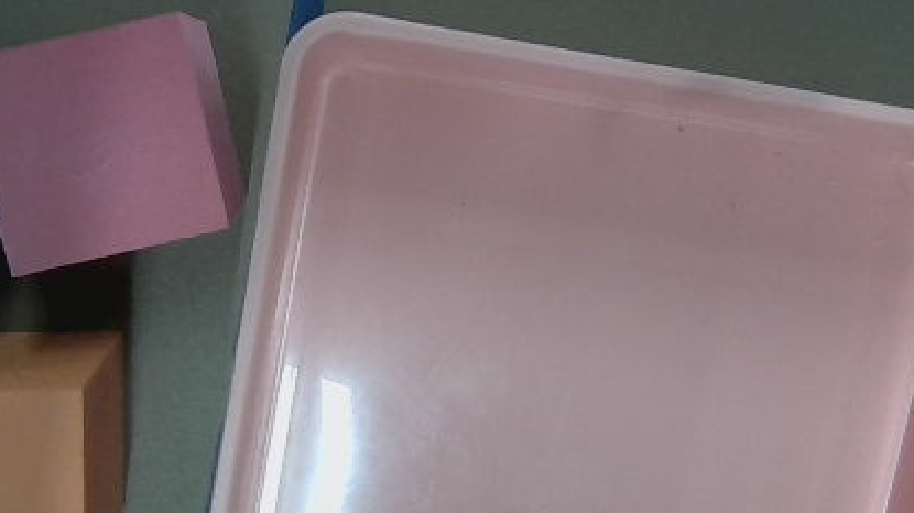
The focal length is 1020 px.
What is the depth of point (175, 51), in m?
0.265
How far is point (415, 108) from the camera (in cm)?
33.1
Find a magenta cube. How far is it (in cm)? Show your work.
Position in the image: (102, 131)
Endpoints: (79, 34), (129, 248)
Apparent size = √((129 - 79)² + (248 - 34)²) = 220 px
True size ≈ 5.8 cm
Distance = focal length × true size / apparent size = 1020 × 5.8 / 220 = 26.9 cm
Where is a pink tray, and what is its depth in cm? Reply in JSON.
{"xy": [666, 393], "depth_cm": 34.8}
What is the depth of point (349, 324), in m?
0.338
